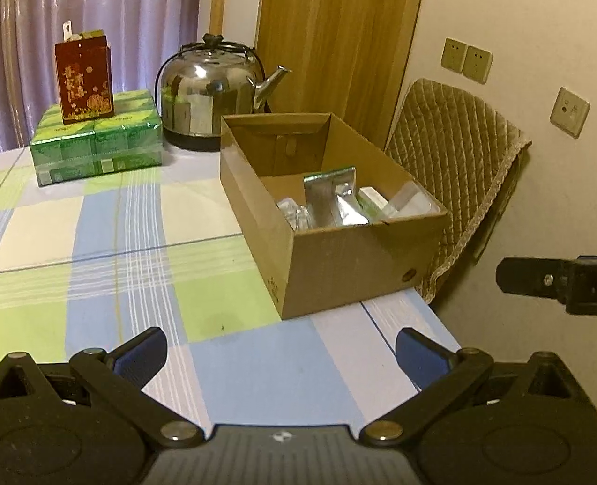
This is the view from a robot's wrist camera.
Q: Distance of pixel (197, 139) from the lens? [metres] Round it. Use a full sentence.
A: The z-distance from the camera to pixel (197, 139) is 0.70 m.
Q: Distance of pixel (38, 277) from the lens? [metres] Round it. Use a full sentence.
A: The z-distance from the camera to pixel (38, 277) is 0.39 m.
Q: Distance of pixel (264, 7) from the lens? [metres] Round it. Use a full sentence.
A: The z-distance from the camera to pixel (264, 7) is 0.71 m.
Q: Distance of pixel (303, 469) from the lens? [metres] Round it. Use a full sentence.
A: The z-distance from the camera to pixel (303, 469) is 0.05 m.
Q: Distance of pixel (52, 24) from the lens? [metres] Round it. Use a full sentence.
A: The z-distance from the camera to pixel (52, 24) is 1.01 m.
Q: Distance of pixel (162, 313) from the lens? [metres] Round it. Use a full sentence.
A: The z-distance from the camera to pixel (162, 313) is 0.39 m.
